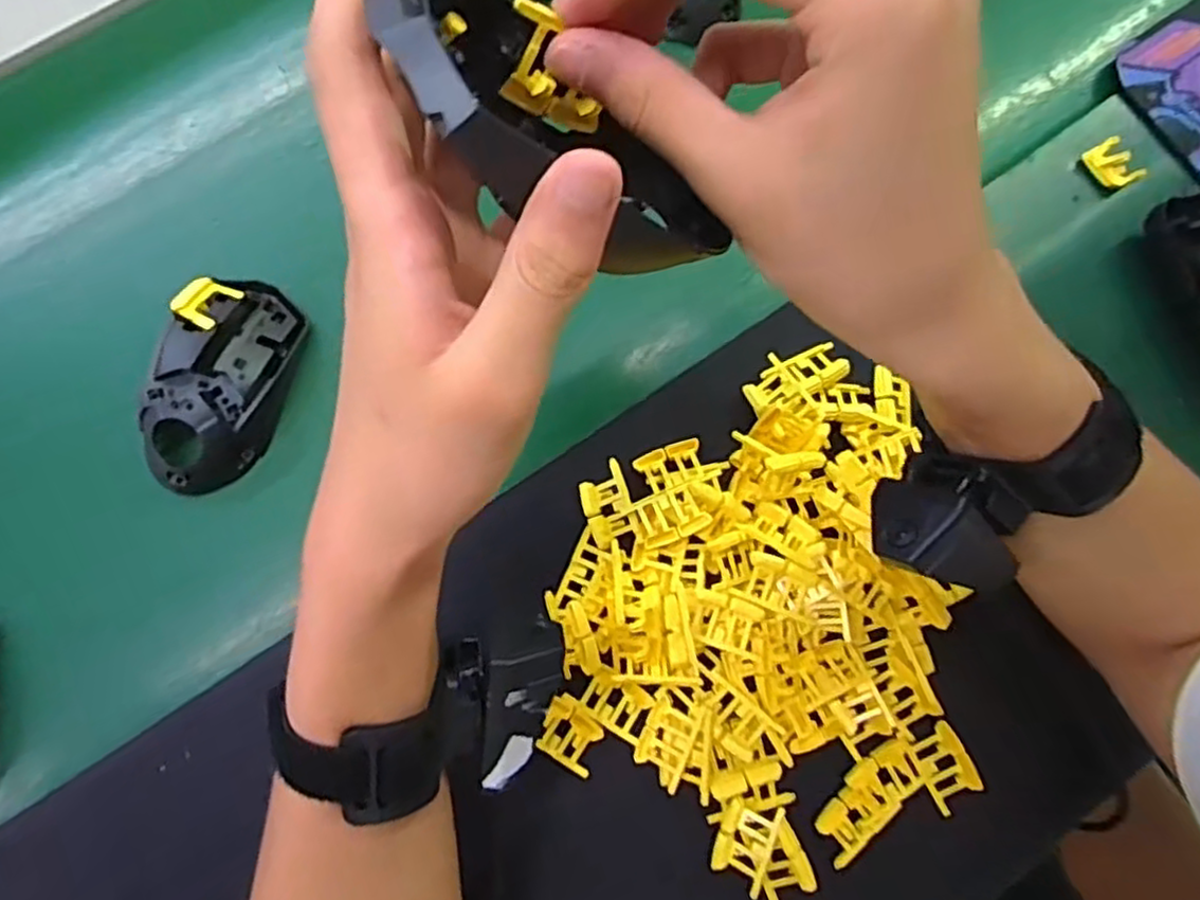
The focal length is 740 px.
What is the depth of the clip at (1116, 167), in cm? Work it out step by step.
Edge pixels: (1095, 145), (1128, 186)
Actual size ~ 3.1 cm
Size in the image = sqrt((1128 - 1095)**2 + (186 - 145)**2) = 53 px
Depth = focal length * actual size / size in the image = 740 * 3.1 / 53 = 43.3 cm
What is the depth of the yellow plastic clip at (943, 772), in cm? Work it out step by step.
Edge pixels: (938, 720), (981, 791)
Actual size ~ 4.2 cm
Size in the image = sqrt((981 - 938)**2 + (791 - 720)**2) = 83 px
Depth = focal length * actual size / size in the image = 740 * 4.2 / 83 = 37.4 cm
